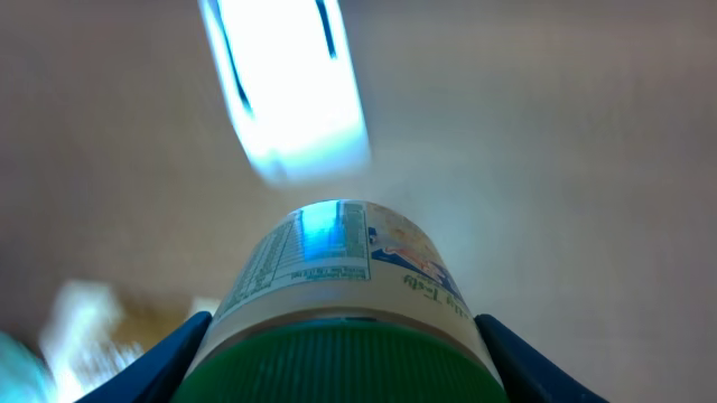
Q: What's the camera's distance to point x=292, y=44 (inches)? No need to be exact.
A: 10 in
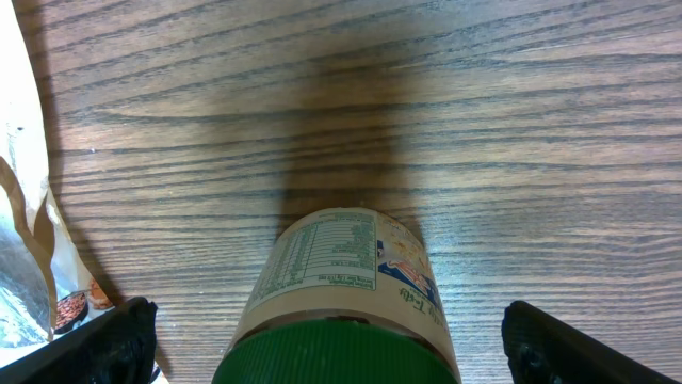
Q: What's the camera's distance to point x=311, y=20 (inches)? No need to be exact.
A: 4 in
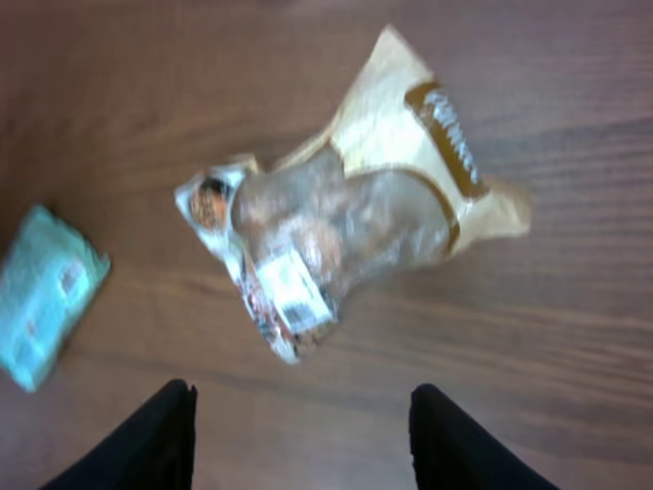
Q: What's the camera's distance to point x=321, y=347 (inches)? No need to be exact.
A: 12 in
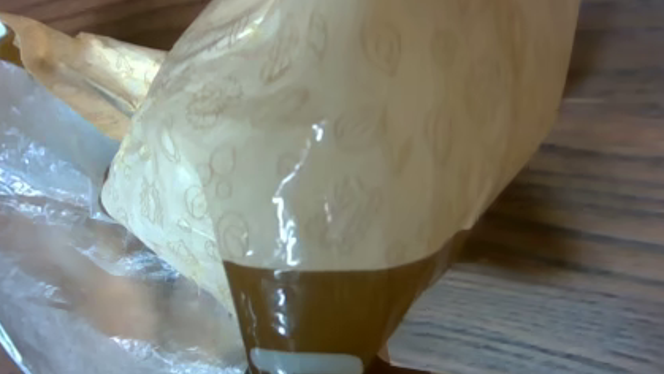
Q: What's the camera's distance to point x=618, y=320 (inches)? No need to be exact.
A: 6 in
